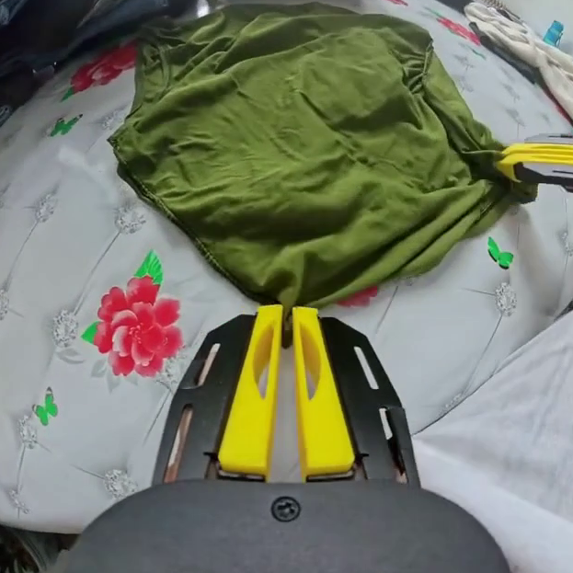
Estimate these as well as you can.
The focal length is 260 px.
the spot at x=437, y=347 camera depth (mm) = 210
the spot at x=394, y=91 range from camera (mm) = 240
the spot at x=437, y=347 distance from the spot at x=394, y=91 (mm) = 286
the spot at x=383, y=499 depth (from camera) (mm) = 42
the spot at x=407, y=383 to the spot at x=383, y=499 dist (mm) = 185
